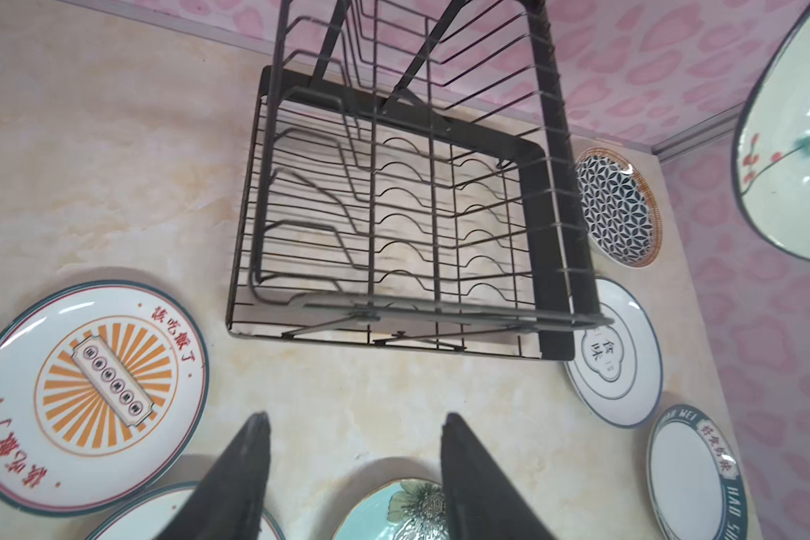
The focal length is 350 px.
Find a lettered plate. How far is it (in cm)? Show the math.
Pixel: (88, 389)
Edges: (26, 311), (145, 485)
Size in the image = sqrt((145 - 26)^2 + (485 - 311)^2) = 211 px
True size ≈ 17.6 cm
Distance from the camera = focal length * true size / size in the image = 350 * 17.6 / 211 = 29.2 cm
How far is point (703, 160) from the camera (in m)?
0.70
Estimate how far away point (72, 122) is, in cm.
37.1
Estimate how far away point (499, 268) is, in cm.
50.5
